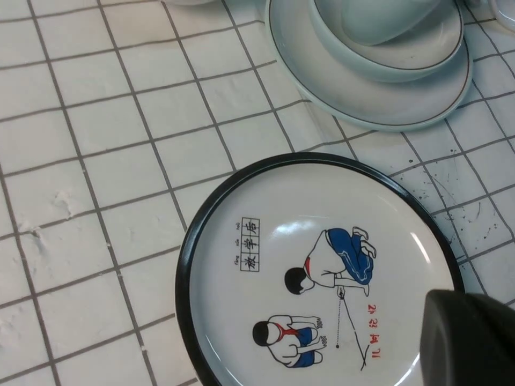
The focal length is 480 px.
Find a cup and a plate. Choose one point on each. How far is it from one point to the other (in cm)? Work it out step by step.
Cup: at (376, 19), depth ≈ 35.2 cm
Plate: at (317, 256), depth ≈ 32.5 cm
Offset in the image plane ≈ 17.5 cm
Depth offset = 35.2 - 32.5 = 2.7 cm
Distance = √(offset in the image plane² + depth offset²) = √(17.5² + 2.7²) = 17.7 cm
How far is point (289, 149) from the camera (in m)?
0.36
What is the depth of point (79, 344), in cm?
28.0
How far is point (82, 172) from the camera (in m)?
0.32
